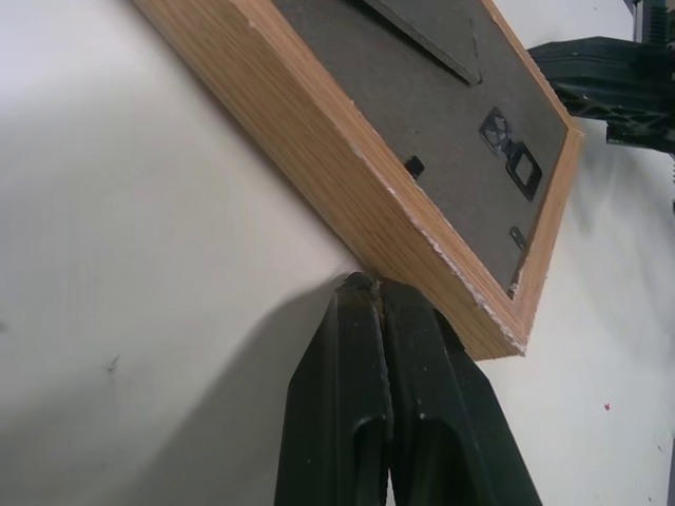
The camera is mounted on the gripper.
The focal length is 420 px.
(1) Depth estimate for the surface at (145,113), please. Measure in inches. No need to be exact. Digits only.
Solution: 4
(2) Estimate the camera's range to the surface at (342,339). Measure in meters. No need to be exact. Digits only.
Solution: 0.07
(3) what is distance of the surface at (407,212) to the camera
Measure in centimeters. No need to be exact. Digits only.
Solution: 9
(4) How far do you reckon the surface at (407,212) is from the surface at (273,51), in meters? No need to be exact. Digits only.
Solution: 0.04
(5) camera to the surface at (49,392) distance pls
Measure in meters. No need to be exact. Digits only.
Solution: 0.07
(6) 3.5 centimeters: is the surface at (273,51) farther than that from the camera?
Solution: Yes.
